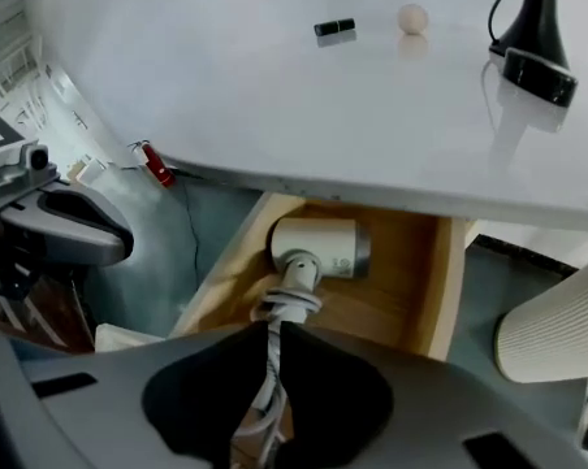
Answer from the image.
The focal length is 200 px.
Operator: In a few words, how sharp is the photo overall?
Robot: Somewhat soft and slightly blurry
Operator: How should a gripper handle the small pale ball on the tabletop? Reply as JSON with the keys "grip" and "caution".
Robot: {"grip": "Close the fingers gently around both sides of the ball", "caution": "Avoid nudging it, as it could roll away"}
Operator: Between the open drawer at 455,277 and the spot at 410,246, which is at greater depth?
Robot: spot at 410,246
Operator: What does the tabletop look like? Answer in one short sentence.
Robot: It is a smooth, glossy, pale surface with faint reflections.
